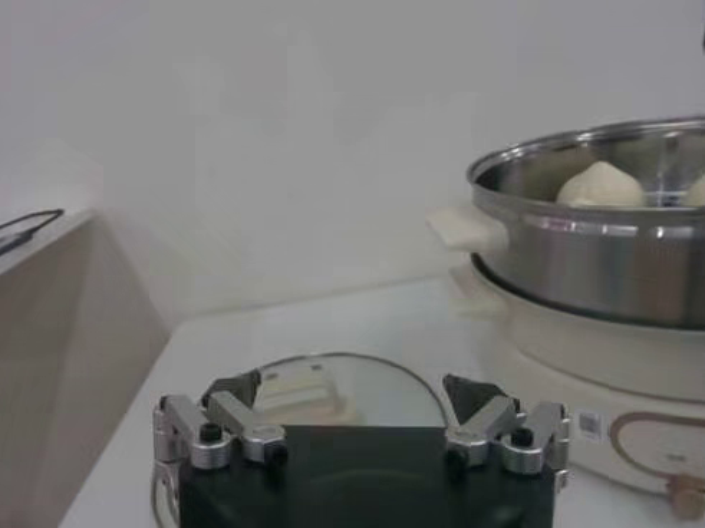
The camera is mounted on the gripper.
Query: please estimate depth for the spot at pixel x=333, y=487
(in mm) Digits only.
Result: 132
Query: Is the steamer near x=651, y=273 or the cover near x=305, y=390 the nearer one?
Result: steamer
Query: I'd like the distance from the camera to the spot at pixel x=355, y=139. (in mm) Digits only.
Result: 650
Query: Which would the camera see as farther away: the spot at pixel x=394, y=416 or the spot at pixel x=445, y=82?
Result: spot at pixel x=445, y=82
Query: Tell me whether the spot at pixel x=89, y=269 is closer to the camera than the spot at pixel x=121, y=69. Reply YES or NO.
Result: NO
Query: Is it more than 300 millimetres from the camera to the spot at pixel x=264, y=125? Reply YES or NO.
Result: YES
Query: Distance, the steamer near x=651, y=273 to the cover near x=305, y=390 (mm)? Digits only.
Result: 290
